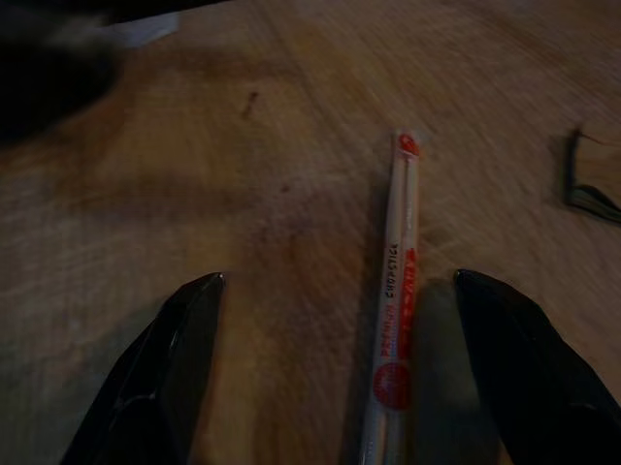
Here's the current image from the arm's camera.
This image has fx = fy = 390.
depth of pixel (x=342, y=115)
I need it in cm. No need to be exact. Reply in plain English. Along the camera's viewing axis, pixel (x=342, y=115) is 17 cm out.
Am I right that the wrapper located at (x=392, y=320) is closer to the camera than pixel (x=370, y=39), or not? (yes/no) Yes
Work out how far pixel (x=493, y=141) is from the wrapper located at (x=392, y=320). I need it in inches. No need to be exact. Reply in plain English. Taking depth into account, pixel (x=493, y=141) and the wrapper located at (x=392, y=320) are 4 in apart.
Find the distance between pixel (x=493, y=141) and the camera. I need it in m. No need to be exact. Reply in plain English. Pixel (x=493, y=141) has a depth from the camera of 0.15 m.
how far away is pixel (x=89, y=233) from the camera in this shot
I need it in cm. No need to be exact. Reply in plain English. The range from the camera to pixel (x=89, y=233) is 13 cm.
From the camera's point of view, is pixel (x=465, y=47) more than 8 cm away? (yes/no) Yes
